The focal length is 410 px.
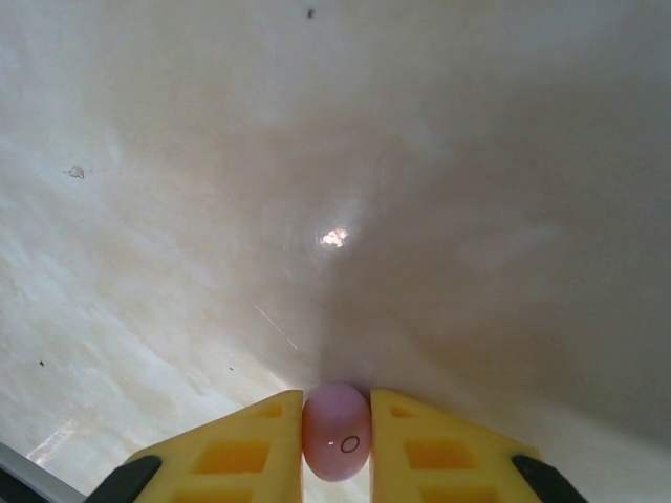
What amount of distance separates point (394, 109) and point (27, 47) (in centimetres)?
8.3

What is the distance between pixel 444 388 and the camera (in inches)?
3.24

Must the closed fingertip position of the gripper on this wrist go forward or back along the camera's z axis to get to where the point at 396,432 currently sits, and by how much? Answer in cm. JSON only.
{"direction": "back", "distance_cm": 2.2}

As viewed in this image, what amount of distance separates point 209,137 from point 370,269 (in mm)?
40

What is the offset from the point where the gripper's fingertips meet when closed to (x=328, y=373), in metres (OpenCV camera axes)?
(-0.002, -0.009, 0.001)

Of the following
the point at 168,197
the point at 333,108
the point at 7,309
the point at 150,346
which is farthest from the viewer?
the point at 7,309

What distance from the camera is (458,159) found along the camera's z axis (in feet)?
0.206

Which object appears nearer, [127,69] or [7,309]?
[127,69]

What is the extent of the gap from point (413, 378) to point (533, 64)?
60 millimetres

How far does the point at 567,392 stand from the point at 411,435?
29 mm

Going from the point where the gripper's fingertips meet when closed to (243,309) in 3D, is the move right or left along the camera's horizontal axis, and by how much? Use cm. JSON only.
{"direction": "left", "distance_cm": 2.2}

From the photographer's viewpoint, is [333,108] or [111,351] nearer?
[333,108]

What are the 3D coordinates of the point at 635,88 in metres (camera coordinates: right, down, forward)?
(0.037, -0.021, 0.051)

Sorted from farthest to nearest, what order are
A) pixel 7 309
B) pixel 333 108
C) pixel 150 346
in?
1. pixel 7 309
2. pixel 150 346
3. pixel 333 108

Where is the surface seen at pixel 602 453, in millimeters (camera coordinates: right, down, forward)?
(48, 36, 74)

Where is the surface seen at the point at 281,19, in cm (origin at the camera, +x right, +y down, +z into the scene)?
(-0.9, -3.7, 6.4)

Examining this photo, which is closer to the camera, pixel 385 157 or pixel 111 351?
pixel 385 157

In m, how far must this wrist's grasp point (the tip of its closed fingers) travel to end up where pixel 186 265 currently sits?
0.049

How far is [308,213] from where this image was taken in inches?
3.06

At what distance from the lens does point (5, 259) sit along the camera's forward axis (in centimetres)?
13.2

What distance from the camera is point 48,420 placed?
177 mm

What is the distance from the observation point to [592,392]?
0.070 m

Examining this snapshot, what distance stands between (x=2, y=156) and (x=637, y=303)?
14.7 cm

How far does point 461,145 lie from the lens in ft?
0.202

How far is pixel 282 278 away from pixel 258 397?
0.131 ft

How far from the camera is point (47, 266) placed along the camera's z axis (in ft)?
0.406

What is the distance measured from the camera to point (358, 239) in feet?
0.249
